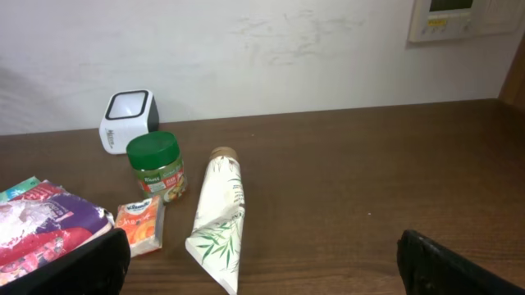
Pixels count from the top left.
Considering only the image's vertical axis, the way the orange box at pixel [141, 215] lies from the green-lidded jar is down.
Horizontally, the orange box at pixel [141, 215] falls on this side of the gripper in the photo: left
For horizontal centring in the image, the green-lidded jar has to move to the right.
